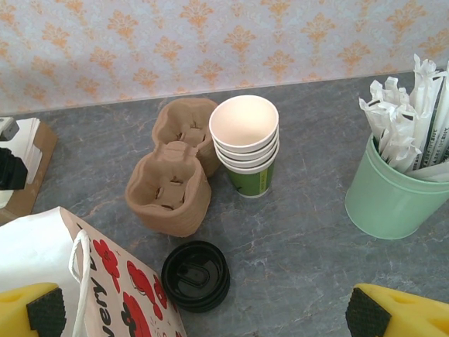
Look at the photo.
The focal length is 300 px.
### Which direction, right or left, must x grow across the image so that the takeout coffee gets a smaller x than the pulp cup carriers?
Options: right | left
left

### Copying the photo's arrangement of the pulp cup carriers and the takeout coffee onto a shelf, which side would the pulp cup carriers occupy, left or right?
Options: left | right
left

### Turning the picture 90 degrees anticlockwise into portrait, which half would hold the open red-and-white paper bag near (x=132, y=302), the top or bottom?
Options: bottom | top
bottom

